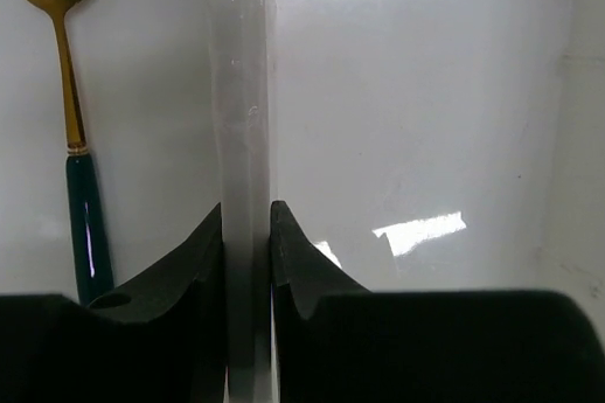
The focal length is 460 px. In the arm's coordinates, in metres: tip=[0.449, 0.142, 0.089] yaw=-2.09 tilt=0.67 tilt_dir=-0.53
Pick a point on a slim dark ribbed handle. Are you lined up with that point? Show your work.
Slim dark ribbed handle: at (95, 279)
Going straight down, the gripper lands at: (253, 211)
Error right in the picture ~ -0.069 m
Error up in the picture ~ -0.042 m
Picture right, in the arm's axes = (cos(yaw), sin(yaw)) = (cos(-2.09), sin(-2.09)) = (-0.496, -0.868)
Picture up, in the arm's axes = (-sin(yaw), cos(yaw)) = (0.868, -0.496)
Move = error right * picture right + error up * picture up = -0.069 * (-0.496, -0.868) + (-0.042) * (0.868, -0.496) = (-0.002, 0.081) m
Goal = tip + move = (0.449, 0.142) + (-0.002, 0.081) = (0.447, 0.223) m
Length of the move = sqrt((-0.002)**2 + 0.081**2) = 0.081 m
Lined up (within 0.02 m)? 0.081 >= 0.02, so no
